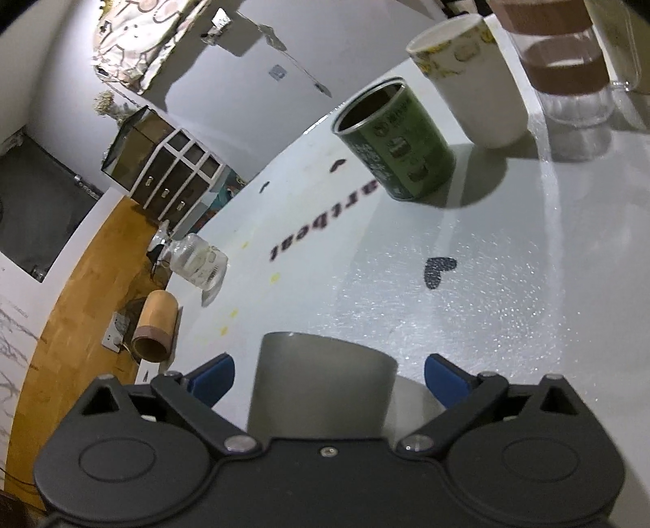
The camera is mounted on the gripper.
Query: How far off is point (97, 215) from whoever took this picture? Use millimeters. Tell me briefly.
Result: Looking through the camera, point (97, 215) is about 1133 millimeters away.
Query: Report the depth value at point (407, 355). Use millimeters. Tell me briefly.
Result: Along the camera's viewing axis, point (407, 355) is 171 millimeters out.
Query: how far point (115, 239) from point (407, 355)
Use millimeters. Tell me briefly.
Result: Straight-line distance, point (115, 239) to point (407, 355): 1499 millimeters.
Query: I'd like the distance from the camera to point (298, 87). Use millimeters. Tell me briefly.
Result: From the viewpoint of this photo, point (298, 87) is 974 millimeters away.
